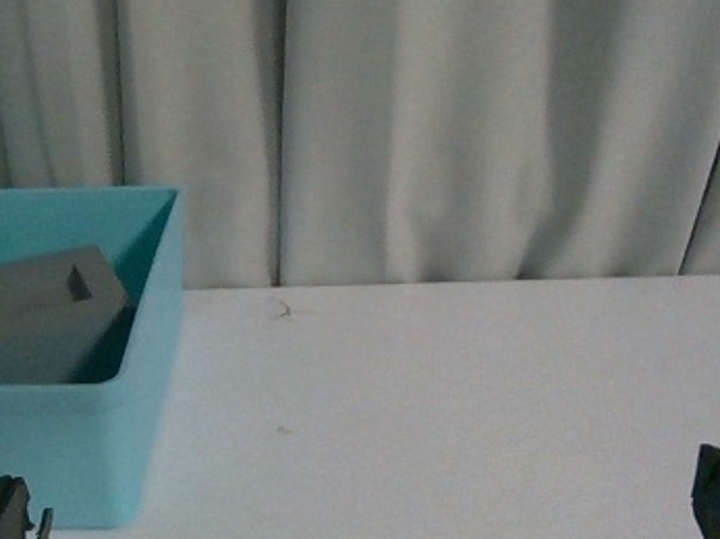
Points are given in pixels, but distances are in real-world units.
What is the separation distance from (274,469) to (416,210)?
251 mm

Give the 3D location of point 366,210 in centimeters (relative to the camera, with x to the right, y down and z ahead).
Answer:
(0.3, -4.4, 63.2)

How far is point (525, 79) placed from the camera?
1.989 feet

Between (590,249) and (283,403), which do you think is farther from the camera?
(590,249)

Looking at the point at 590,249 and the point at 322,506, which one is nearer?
the point at 322,506

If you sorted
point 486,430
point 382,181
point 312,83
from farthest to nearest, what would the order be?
point 382,181 → point 312,83 → point 486,430

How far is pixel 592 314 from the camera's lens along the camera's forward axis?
64.7 centimetres

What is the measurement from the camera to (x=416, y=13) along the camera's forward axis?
0.549 meters

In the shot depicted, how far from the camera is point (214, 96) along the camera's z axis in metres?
0.575

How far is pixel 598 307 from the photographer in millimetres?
654

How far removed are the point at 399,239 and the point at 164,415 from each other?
9.32 inches

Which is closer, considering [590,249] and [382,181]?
[382,181]

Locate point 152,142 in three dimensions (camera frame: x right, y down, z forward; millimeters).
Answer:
(-148, -91, 580)

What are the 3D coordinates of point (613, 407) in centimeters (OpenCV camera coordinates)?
(16.1, 8.9, 55.0)

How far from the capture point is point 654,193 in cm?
66.5

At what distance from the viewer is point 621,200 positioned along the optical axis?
26.10 inches

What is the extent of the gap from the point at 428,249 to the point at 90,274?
28.2 centimetres

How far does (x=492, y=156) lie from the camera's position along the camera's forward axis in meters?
0.629

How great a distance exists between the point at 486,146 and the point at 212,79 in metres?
0.205

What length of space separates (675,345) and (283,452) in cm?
29.9

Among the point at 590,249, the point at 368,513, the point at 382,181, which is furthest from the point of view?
the point at 590,249

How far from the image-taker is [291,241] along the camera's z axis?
25.46 inches

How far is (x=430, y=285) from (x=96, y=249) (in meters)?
0.273
